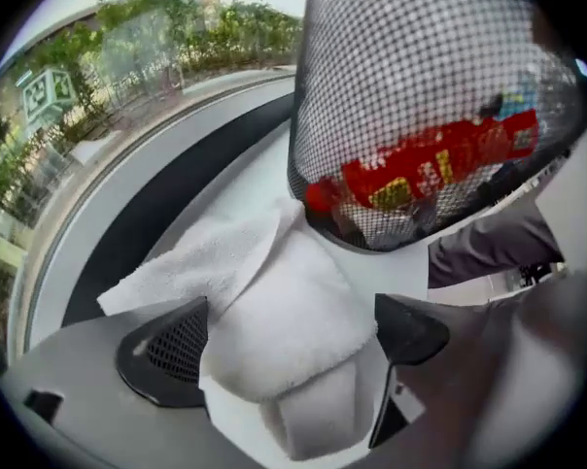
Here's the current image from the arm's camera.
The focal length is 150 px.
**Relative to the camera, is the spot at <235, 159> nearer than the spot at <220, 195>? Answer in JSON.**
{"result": false}

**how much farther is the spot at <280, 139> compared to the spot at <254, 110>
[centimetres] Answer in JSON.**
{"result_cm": 5.2}

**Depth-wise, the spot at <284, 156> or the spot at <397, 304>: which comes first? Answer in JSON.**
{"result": "spot at <397, 304>"}

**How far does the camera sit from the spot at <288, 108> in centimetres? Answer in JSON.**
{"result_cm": 23.6}

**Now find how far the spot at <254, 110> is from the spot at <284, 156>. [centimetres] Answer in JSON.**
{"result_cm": 8.7}

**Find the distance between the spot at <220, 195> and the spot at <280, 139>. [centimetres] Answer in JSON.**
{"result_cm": 14.7}

